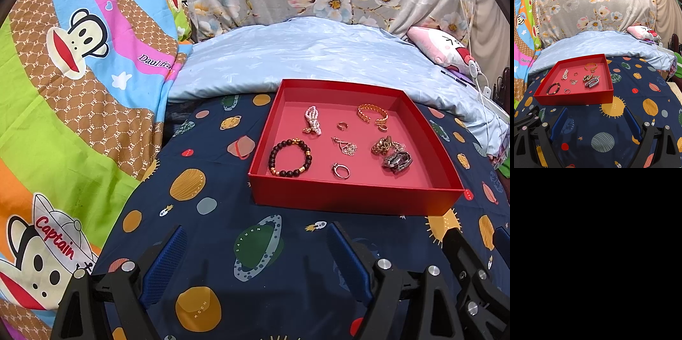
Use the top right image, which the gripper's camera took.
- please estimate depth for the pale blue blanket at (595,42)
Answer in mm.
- 617 mm
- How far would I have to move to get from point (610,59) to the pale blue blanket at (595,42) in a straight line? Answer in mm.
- 320 mm
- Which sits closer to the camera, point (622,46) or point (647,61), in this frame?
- point (647,61)
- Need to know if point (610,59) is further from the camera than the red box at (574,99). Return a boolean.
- true
